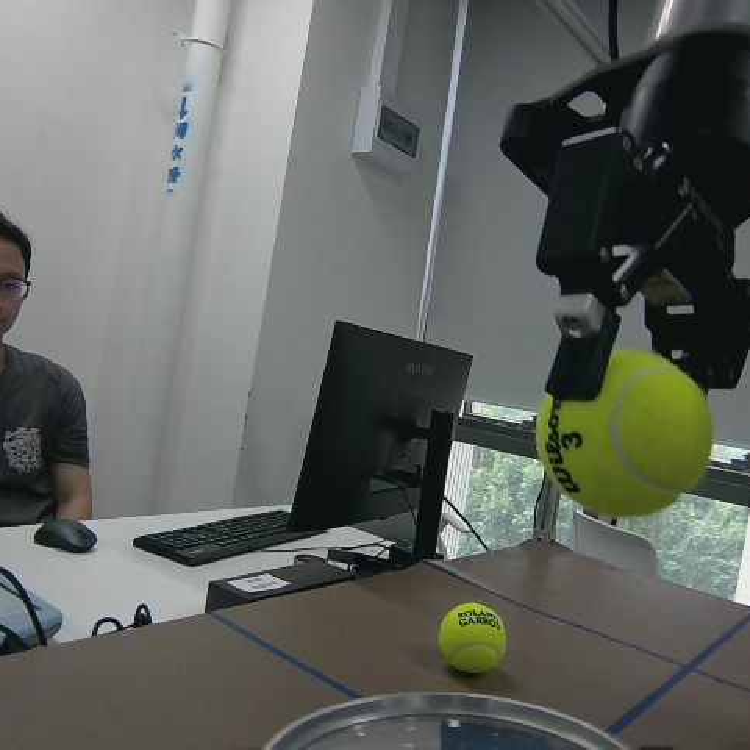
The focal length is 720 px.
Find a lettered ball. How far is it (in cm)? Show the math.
Pixel: (622, 452)
Endpoints: (555, 483), (700, 391)
Size in the image = √((700 − 555)² + (483 − 391)²) = 172 px
True size ≈ 6.5 cm
Depth = focal length × true size ÷ size in the image = 720 × 6.5 ÷ 172 = 27.2 cm
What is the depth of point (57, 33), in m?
2.414
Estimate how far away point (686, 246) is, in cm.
31.6
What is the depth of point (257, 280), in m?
2.466
